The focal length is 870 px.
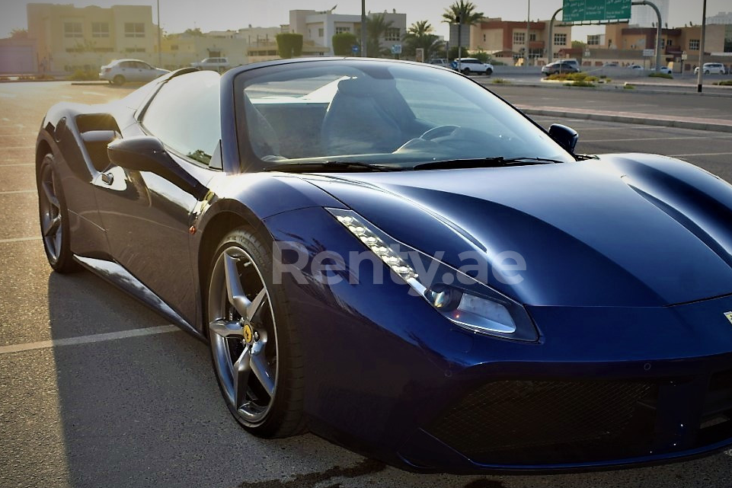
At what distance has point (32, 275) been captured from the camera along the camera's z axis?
17.7 feet

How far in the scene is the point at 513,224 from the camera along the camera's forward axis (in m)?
2.72

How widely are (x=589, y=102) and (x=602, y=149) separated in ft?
48.9

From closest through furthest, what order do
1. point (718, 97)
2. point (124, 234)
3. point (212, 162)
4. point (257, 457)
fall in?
point (257, 457) < point (212, 162) < point (124, 234) < point (718, 97)

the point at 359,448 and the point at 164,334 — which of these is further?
the point at 164,334

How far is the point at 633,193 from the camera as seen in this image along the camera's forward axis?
124 inches

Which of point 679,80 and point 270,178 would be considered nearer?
point 270,178

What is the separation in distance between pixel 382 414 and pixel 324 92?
1.95 meters

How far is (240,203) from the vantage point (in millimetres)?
3003

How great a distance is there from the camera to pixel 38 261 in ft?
19.0

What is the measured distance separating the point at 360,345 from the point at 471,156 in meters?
1.39

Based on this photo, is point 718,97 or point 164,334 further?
point 718,97

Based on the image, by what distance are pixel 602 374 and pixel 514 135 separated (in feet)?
6.11

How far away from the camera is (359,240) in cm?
257

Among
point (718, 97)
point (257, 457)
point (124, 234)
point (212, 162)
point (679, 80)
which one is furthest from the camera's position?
point (679, 80)

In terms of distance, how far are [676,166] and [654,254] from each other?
1.11m

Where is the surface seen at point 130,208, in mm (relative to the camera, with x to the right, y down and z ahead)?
(-1070, -162, 3993)

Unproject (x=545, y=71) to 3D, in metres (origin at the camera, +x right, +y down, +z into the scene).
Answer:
(12.81, -12.26, 61.43)

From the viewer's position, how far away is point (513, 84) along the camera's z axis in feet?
146

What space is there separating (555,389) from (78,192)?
10.8 ft

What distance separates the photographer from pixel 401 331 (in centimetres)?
231

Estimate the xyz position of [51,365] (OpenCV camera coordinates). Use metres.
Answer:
(-1.37, 0.53, 3.82)

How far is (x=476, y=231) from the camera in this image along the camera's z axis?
265 centimetres
